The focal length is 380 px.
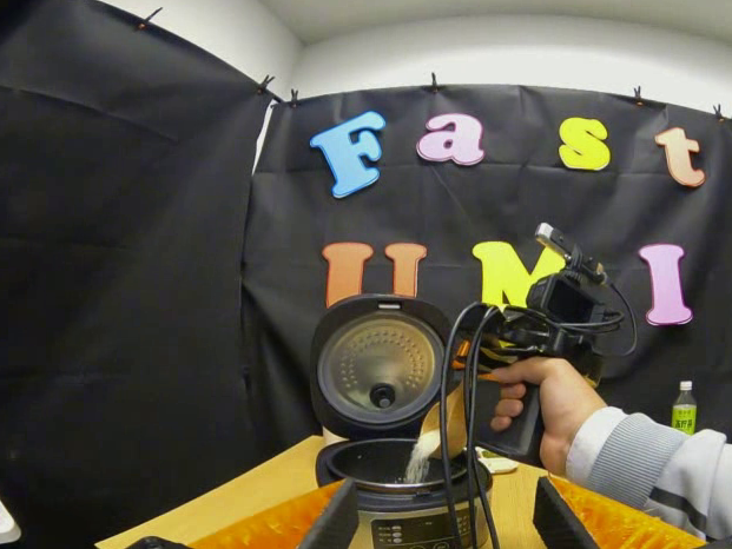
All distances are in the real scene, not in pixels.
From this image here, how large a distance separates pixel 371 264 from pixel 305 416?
53.8 centimetres

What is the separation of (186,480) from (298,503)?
39.65 inches

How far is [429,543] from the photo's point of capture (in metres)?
0.294

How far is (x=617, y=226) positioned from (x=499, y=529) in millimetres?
969

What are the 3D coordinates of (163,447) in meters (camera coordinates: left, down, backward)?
(0.573, 0.471, -0.796)

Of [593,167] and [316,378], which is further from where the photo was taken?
[593,167]

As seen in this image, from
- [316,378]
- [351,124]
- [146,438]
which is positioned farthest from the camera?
[351,124]

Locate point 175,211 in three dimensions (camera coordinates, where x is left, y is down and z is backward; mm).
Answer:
(545, -212, -952)

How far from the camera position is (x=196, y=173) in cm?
101.0

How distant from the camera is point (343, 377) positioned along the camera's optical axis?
1.677 ft

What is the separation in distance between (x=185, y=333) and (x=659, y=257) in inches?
54.08

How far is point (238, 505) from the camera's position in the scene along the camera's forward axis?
1.595ft

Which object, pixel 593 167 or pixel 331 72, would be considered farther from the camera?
pixel 331 72

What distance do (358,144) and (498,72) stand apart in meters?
0.669

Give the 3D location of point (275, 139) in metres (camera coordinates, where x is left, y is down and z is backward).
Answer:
(0.348, -0.551, -1.259)

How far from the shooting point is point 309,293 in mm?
1092

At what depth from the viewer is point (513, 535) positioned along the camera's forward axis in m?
0.360

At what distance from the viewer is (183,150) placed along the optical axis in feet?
3.161

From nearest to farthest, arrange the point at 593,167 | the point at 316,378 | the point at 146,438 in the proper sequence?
the point at 316,378 < the point at 146,438 < the point at 593,167

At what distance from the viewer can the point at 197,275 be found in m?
1.004

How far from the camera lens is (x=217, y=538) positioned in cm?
8.2

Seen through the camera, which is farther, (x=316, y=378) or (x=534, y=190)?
(x=534, y=190)

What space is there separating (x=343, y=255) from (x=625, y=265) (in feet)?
2.703
